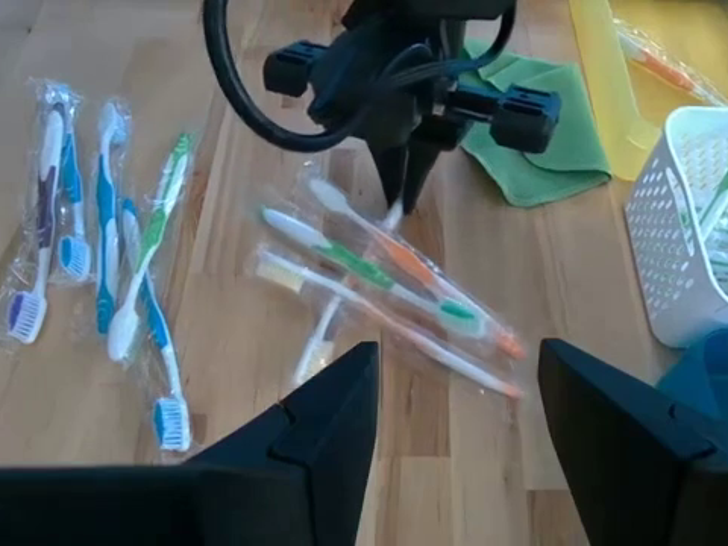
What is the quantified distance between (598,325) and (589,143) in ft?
0.50

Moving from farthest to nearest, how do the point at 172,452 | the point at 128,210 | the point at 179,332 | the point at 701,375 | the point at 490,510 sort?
the point at 128,210, the point at 179,332, the point at 172,452, the point at 490,510, the point at 701,375

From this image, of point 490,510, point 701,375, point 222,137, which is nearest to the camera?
point 701,375

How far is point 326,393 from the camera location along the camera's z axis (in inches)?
3.09

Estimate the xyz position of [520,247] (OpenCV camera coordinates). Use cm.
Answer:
(11.5, -1.8, 34.9)

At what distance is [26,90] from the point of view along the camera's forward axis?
0.42m

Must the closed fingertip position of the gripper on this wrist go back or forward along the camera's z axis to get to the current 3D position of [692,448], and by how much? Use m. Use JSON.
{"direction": "back", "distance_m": 0.051}

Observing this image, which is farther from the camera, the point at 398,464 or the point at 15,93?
the point at 15,93

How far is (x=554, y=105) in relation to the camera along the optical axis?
268mm

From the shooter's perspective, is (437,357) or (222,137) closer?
(437,357)

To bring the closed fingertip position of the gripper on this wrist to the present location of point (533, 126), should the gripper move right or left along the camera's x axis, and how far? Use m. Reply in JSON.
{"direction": "right", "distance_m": 0.068}

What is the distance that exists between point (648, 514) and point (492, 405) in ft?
0.81

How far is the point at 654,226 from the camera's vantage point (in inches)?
12.20

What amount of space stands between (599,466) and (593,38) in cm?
42.9

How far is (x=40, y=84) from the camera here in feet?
1.39

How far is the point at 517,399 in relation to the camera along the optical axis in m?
0.30

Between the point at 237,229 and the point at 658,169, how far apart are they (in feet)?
0.95

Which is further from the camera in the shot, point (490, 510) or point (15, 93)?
point (15, 93)

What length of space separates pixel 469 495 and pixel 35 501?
27.9 centimetres

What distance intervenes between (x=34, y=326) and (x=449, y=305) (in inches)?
10.33

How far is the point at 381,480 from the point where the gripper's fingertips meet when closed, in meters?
0.20

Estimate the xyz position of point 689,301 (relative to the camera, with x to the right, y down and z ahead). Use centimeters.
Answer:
(18.9, 1.6, 26.5)

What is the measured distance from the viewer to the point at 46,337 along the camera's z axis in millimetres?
328

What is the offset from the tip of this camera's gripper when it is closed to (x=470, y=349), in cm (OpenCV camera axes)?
(4.7, 3.2, 21.0)

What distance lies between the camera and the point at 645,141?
0.32 meters

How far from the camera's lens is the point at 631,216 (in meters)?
0.34

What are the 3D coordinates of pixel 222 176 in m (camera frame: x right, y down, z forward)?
(-0.104, -0.072, 0.382)
